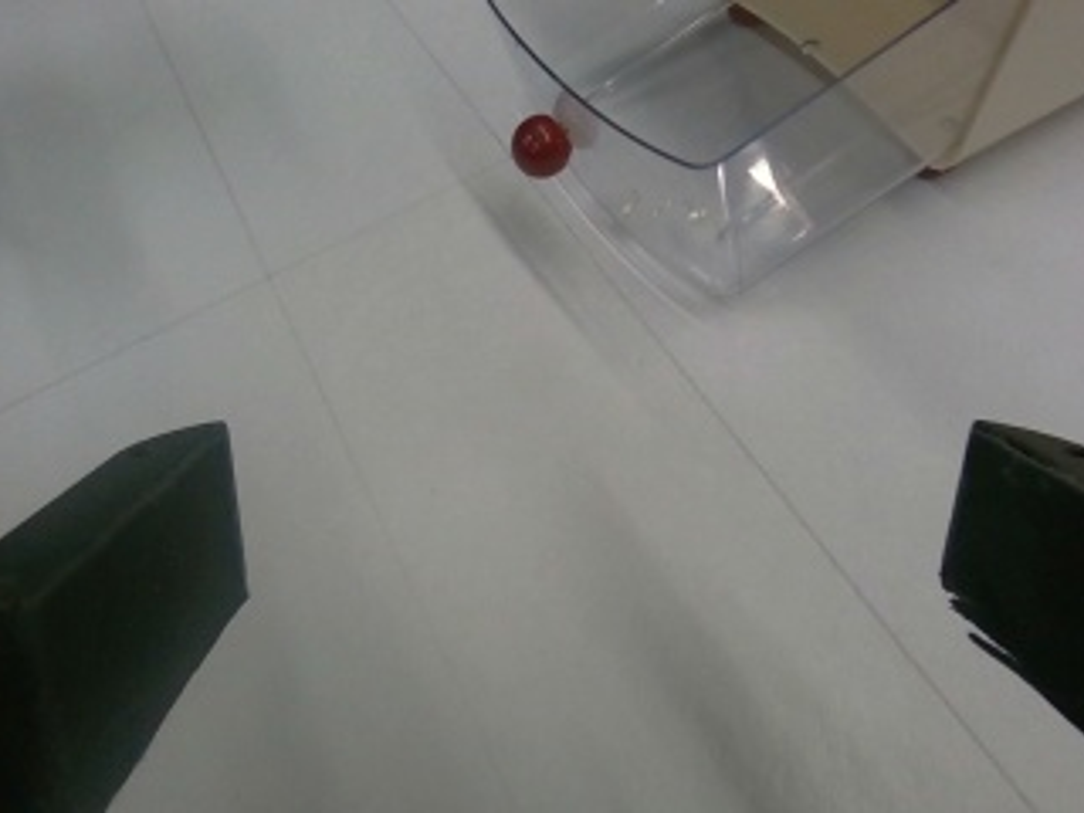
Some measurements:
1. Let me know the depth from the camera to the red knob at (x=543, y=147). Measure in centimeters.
Approximately 20.0 cm.
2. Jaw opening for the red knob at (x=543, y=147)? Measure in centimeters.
About 1.6 cm, judging by the image.
